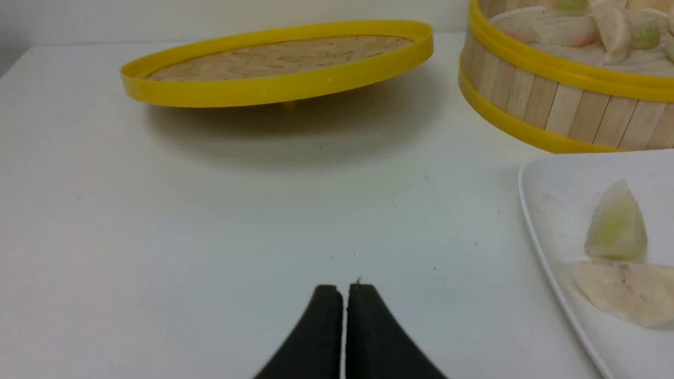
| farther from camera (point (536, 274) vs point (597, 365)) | point (536, 274) |
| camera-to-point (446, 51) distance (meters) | 0.544 |
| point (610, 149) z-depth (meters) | 0.372 |
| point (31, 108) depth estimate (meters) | 0.470 |
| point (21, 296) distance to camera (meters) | 0.295 |
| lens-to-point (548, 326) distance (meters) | 0.270 |
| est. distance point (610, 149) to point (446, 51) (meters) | 0.227 |
